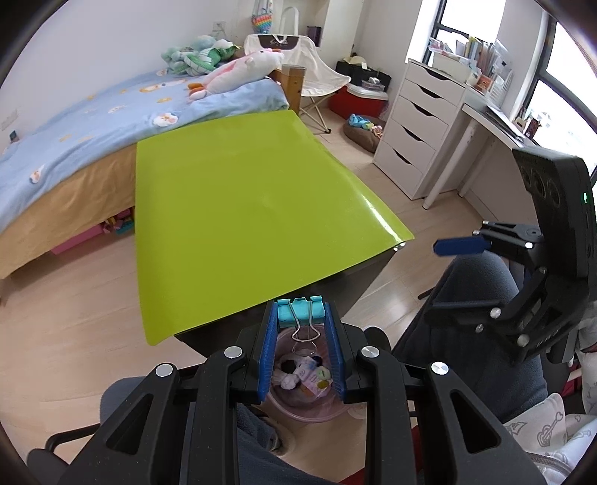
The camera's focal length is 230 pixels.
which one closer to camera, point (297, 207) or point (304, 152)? point (297, 207)
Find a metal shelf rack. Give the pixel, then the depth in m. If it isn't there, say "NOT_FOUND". NOT_FOUND
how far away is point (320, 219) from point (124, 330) 0.694 meters
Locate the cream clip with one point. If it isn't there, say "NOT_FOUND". NOT_FOUND
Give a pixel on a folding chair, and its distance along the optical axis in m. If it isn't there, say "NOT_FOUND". (310, 75), 1.225 meters
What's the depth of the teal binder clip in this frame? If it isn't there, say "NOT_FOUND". 0.116 meters
